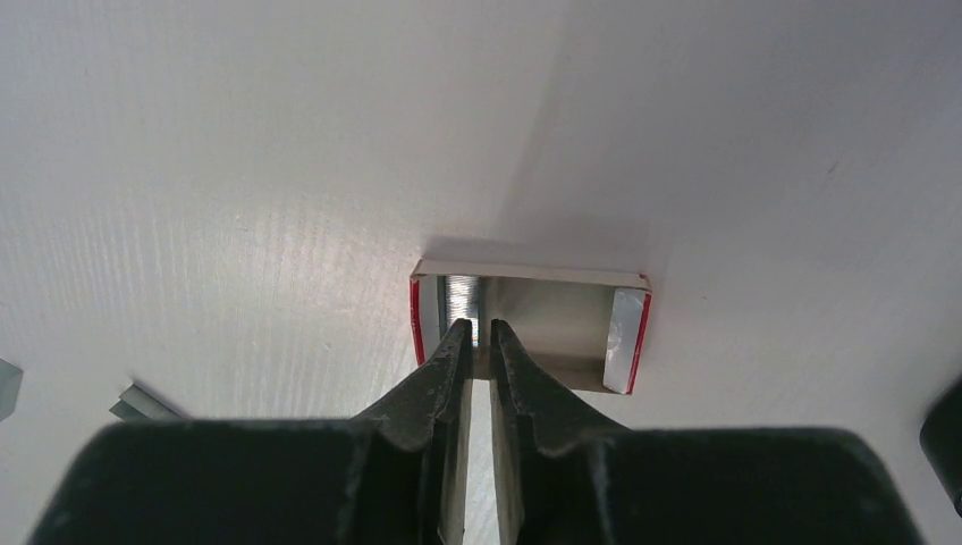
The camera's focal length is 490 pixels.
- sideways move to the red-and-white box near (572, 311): 28 millimeters to the right
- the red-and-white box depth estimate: 147 millimeters
